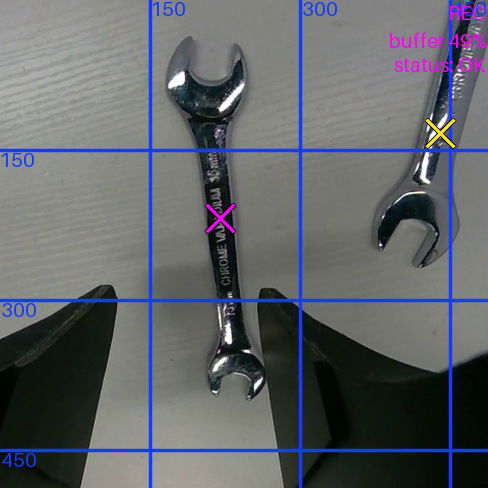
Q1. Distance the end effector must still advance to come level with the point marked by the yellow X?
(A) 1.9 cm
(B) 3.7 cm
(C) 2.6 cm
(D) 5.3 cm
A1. D

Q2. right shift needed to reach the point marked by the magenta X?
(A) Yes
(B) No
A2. A

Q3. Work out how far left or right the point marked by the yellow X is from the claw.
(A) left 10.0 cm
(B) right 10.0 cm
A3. B

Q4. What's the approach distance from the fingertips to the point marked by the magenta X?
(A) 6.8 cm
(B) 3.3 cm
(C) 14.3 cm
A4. B

